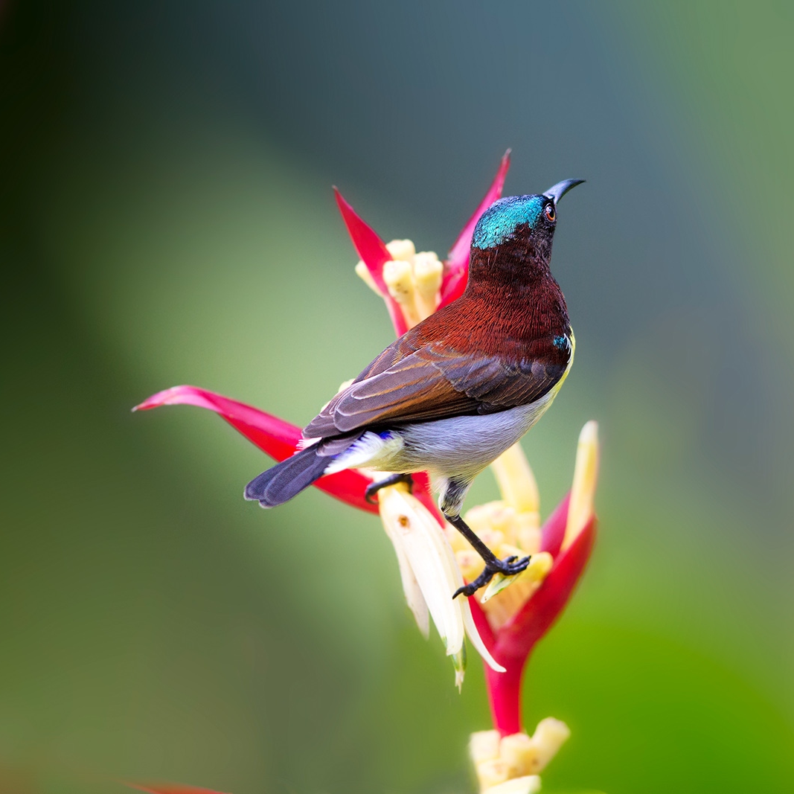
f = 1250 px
If I drew a straight line from the heliconia flower at x=400, y=506 to the perched bird at x=453, y=376, how long would it be? Give it in mm. Roughly is fine. My estimate is 29 mm.
quick q: the surface at x=541, y=611 under 300 mm from the cam? Yes
How far are the surface at x=408, y=362 and the surface at x=446, y=369 from each other? Give it in mm. Roughly is fine. They're about 7 mm apart.
